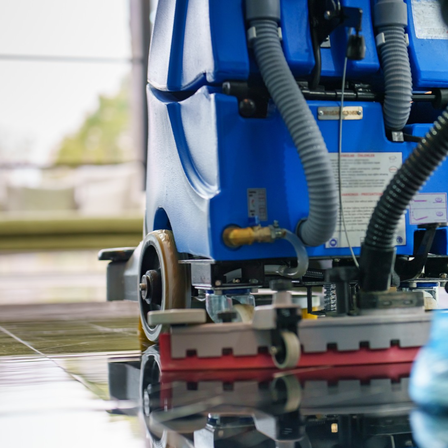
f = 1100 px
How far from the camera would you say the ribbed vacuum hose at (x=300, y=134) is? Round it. 63 in
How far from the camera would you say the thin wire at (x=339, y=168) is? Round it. 66 in
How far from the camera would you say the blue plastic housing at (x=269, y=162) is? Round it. 66 in
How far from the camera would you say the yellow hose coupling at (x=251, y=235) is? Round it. 64 in
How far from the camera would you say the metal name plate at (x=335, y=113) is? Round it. 67 in
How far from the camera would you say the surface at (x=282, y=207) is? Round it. 66 in
